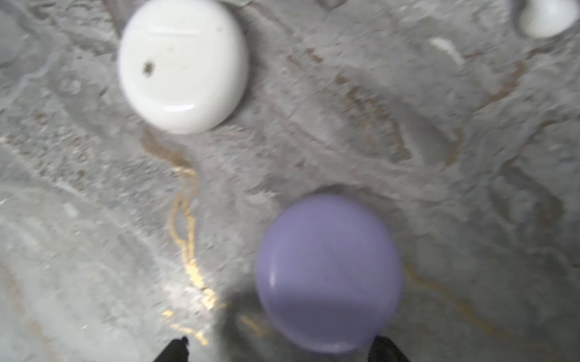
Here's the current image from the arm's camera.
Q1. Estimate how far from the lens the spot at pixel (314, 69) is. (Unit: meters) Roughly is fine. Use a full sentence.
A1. From where the picture was taken, the spot at pixel (314, 69) is about 0.12 m away.

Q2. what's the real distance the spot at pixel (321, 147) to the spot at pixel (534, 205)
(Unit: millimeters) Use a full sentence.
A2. Measured point to point, the spot at pixel (321, 147) and the spot at pixel (534, 205) are 79 mm apart.

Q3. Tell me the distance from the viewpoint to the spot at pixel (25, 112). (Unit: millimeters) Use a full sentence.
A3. Measured from the camera, the spot at pixel (25, 112) is 127 mm away.

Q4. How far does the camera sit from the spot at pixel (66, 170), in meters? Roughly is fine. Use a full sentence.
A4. The spot at pixel (66, 170) sits 0.12 m from the camera.

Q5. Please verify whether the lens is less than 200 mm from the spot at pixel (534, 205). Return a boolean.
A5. true

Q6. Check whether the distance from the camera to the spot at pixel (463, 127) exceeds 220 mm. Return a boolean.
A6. false

